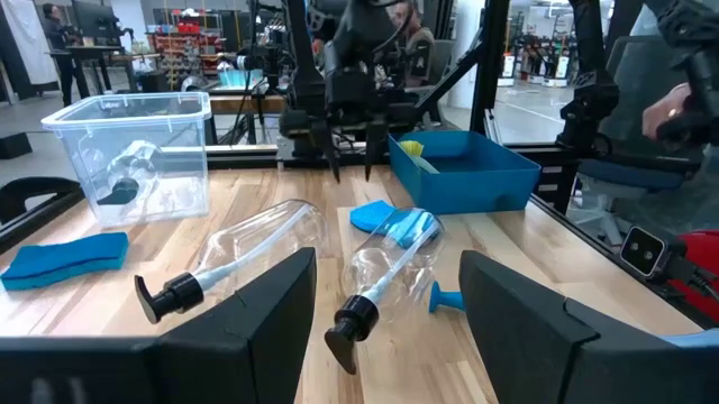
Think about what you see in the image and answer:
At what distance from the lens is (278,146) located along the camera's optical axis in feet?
2.675

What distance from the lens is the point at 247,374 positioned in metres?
0.056

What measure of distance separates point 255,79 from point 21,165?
2.890 m

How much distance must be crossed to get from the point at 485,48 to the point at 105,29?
4373 mm

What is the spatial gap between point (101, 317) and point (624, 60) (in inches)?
98.43

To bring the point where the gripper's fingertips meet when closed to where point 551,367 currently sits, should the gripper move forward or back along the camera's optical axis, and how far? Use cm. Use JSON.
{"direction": "back", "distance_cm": 4.4}

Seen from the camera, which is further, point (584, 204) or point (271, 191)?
point (584, 204)

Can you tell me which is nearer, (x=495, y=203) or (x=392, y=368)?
(x=392, y=368)

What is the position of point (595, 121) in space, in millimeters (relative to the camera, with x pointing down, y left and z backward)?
(-186, -519, -799)

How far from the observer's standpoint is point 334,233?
49.5 centimetres

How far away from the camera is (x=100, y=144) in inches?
17.47

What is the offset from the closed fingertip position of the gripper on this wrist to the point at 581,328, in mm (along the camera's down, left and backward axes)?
(2, -28, 47)

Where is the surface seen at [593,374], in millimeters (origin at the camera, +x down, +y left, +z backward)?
(26, -36, -56)

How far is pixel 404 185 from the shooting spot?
25.65 inches

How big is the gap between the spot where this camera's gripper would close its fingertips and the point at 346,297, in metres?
0.275

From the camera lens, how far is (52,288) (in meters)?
0.379

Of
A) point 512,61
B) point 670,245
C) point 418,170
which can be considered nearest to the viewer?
point 670,245

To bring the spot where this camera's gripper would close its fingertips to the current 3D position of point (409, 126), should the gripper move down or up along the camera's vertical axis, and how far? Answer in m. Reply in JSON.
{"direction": "up", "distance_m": 0.140}

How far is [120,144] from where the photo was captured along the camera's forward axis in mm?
454

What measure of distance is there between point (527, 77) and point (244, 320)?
15.445ft

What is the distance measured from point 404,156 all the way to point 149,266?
412 millimetres

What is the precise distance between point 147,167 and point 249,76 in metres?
1.628

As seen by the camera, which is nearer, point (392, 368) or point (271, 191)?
point (392, 368)

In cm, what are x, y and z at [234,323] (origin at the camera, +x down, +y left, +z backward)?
(2.0, 2.2, -6.2)

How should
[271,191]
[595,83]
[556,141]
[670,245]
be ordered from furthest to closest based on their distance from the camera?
[556,141]
[595,83]
[271,191]
[670,245]

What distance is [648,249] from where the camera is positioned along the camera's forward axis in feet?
1.282

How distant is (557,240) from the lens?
1.557 feet
